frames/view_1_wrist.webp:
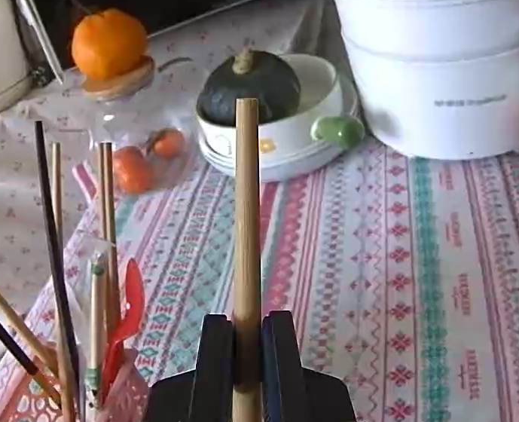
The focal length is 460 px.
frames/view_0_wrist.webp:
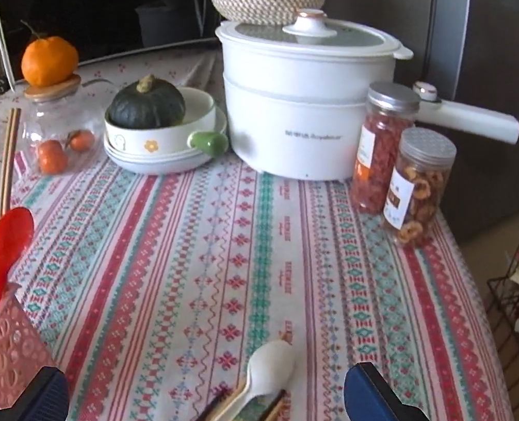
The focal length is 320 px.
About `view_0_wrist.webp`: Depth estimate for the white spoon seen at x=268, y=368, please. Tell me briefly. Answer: The depth is 26.2 centimetres.
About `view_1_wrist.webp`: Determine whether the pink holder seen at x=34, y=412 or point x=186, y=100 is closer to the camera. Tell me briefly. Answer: Pretty sure it's the pink holder seen at x=34, y=412.
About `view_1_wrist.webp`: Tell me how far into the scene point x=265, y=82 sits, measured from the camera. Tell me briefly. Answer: Maybe 54.0 centimetres.
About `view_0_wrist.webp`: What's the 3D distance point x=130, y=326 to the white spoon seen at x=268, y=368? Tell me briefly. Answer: Estimated: 12.8 centimetres.
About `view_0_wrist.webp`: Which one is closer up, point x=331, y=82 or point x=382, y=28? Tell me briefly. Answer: The closer one is point x=331, y=82.
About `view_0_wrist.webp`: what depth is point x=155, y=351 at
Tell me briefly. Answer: About 29.1 centimetres from the camera.
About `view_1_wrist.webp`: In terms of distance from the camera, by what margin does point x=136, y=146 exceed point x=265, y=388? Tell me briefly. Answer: Point x=136, y=146 sits 52.6 centimetres further back.
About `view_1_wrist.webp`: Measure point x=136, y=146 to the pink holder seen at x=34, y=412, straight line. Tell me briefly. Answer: approx 37.2 centimetres
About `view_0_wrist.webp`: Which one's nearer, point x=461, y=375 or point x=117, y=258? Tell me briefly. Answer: Going with point x=461, y=375.
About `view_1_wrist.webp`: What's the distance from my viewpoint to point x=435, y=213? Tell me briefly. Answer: Roughly 47.4 centimetres.
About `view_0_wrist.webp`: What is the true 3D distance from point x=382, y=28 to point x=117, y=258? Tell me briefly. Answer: It's about 60.5 centimetres.
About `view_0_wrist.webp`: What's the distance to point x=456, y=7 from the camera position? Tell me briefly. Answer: It's about 47.7 centimetres away.
